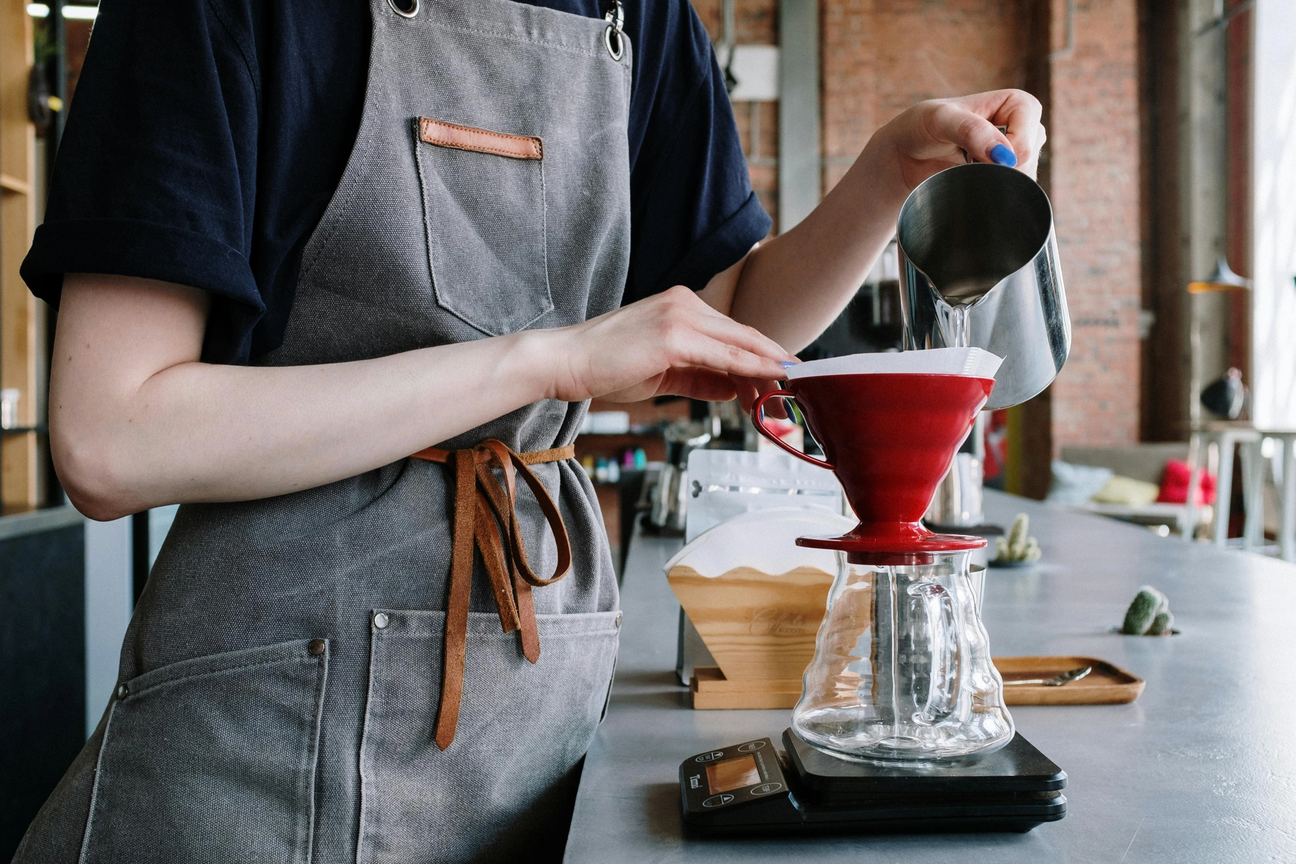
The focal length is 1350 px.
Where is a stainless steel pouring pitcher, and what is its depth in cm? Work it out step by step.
Pixel: (985, 273)
Edges: (946, 170), (1029, 398)
Span in the image = sqrt((1029 - 946)^2 + (398 - 170)^2) = 243 px
Physical span: about 13.6 cm
Distance from the camera = focal length * physical span / span in the image = 1350 * 13.6 / 243 = 75.6 cm
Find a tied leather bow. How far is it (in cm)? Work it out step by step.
Pixel: (494, 552)
Edges: (447, 746), (507, 446)
Span in the image = sqrt((507 - 447)^2 + (746 - 446)^2) = 306 px
Physical span: about 17.4 cm
Distance from the camera = focal length * physical span / span in the image = 1350 * 17.4 / 306 = 76.8 cm
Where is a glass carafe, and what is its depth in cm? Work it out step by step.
Pixel: (904, 666)
Edges: (901, 557), (901, 762)
Span in the image = 762 - 557 = 205 px
Physical span: about 10.7 cm
Distance from the camera = focal length * physical span / span in the image = 1350 * 10.7 / 205 = 70.5 cm
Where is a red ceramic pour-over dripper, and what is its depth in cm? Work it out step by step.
Pixel: (887, 455)
Edges: (866, 375), (912, 561)
Span in the image = sqrt((912 - 866)^2 + (561 - 375)^2) = 192 px
Physical span: about 9.6 cm
Distance from the camera = focal length * physical span / span in the image = 1350 * 9.6 / 192 = 67.5 cm
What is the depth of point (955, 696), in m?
0.696
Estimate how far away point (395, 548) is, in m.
0.753
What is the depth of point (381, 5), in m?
0.791
